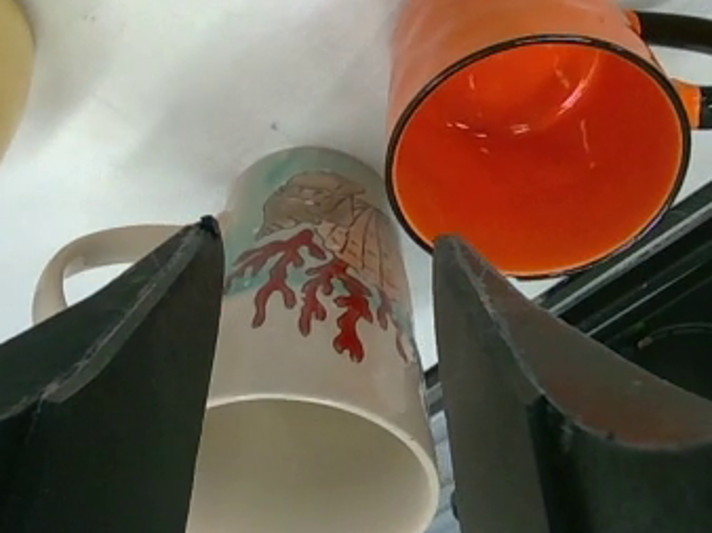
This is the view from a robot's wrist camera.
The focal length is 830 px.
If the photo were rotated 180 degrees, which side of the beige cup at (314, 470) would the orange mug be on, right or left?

left

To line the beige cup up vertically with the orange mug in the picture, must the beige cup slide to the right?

yes

